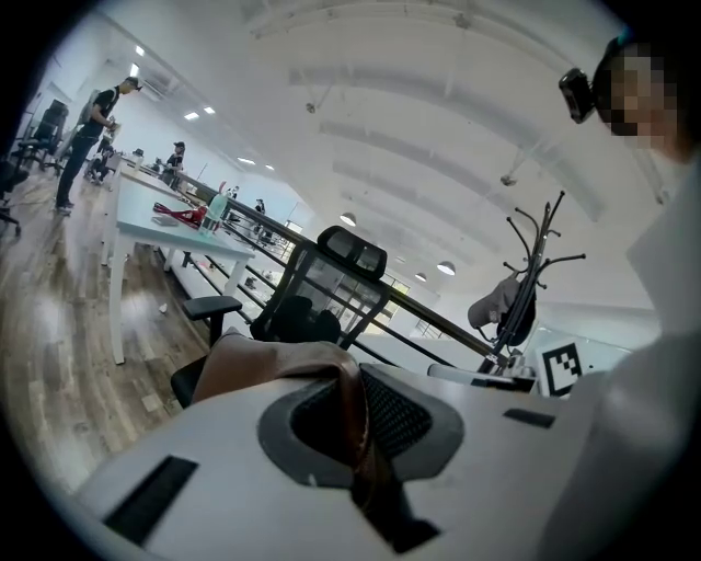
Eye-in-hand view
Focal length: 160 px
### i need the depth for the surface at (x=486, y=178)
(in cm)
Estimated at 203.6 centimeters.

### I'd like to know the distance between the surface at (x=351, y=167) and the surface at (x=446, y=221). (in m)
That's roughly 2.613 meters.

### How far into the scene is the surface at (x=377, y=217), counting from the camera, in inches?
The surface at (x=377, y=217) sits about 181.9 inches away.

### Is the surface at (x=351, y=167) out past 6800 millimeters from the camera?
No.

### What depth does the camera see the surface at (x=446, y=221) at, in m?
3.476 meters from the camera.

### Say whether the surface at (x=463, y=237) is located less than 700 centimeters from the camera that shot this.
Yes.

